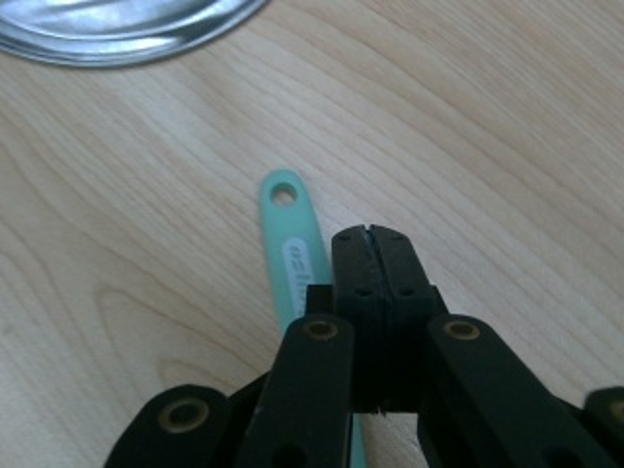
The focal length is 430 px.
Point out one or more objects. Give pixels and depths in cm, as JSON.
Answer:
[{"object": "mint-green handle", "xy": [295, 250], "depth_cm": 12.7}]

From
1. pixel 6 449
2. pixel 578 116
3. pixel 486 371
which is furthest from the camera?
pixel 578 116

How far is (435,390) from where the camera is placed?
70mm

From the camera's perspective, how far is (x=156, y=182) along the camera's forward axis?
13.6cm

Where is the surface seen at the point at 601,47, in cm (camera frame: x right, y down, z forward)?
(10.5, -6.8, 14.8)

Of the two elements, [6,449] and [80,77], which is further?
[80,77]

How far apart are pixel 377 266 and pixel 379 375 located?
0.073 ft

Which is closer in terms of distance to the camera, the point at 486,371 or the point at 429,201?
the point at 486,371

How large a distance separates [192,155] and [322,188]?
0.043 meters

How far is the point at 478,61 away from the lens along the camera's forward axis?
146 mm

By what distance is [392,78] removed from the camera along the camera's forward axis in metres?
0.145

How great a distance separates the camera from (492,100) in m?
0.143

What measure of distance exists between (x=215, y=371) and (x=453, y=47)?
0.438ft

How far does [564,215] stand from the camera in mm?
134

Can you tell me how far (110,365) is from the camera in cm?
12.4

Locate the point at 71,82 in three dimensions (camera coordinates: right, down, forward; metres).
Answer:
(-0.080, -0.050, 0.143)

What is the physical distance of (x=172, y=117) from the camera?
141mm
